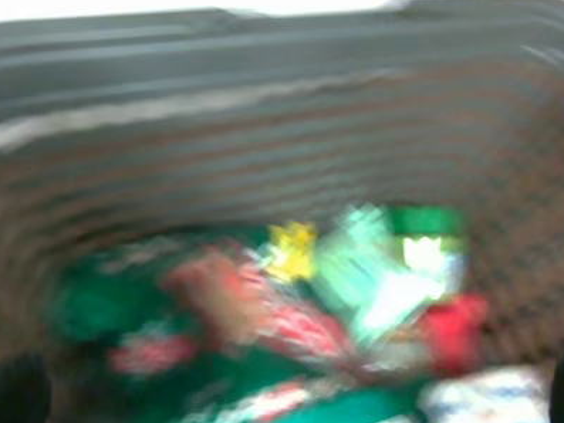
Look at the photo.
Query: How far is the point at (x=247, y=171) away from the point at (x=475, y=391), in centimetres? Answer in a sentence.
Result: It comes to 23.2cm.
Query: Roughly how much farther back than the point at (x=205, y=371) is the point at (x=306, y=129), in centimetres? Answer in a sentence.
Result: Depth difference is 5.9cm.
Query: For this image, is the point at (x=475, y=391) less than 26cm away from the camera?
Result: No
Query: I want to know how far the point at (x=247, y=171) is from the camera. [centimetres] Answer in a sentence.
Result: The point at (x=247, y=171) sits about 31.3cm away.
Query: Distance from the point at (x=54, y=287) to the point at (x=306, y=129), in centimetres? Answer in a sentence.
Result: That's roughly 19.5cm.
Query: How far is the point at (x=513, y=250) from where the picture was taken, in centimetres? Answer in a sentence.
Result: It's about 39.6cm away.
